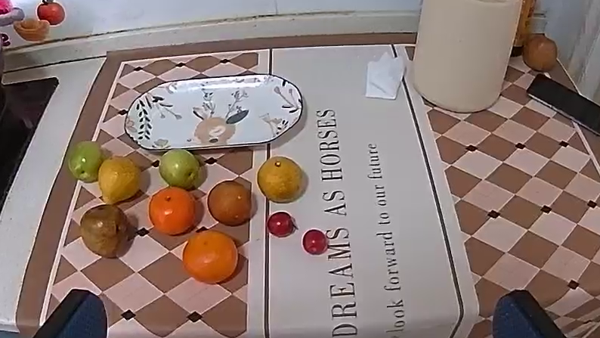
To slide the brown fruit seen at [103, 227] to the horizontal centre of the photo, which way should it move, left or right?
right

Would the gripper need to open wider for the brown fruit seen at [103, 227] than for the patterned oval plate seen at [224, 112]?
no

